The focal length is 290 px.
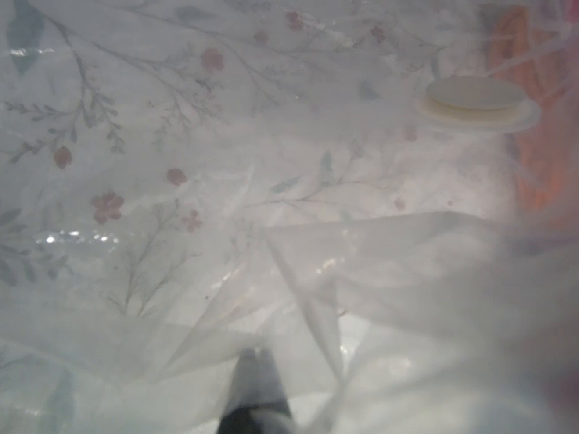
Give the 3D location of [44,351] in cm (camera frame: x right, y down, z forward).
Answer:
(-11.7, 6.0, 13.0)

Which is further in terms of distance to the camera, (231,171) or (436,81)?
(436,81)

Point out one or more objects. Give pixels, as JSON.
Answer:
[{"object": "white valve disc", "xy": [471, 107]}]

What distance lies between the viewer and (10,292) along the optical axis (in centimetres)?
12.5

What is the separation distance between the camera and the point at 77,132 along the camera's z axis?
0.14 metres

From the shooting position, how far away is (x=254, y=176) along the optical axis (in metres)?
0.19

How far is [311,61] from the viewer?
0.22 meters

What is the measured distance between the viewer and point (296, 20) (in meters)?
0.21

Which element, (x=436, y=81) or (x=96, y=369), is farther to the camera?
(x=436, y=81)

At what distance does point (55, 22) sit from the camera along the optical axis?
13.7 cm

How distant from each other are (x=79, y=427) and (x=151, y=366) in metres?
0.04

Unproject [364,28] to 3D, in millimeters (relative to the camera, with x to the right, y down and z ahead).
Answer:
(61, -147, 245)

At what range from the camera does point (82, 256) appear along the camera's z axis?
0.14 meters

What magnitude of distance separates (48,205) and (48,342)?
0.203 feet

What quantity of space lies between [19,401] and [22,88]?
0.14 m

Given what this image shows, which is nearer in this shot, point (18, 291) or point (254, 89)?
point (18, 291)

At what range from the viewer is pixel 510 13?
31.6 cm

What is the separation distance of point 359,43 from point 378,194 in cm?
11.7
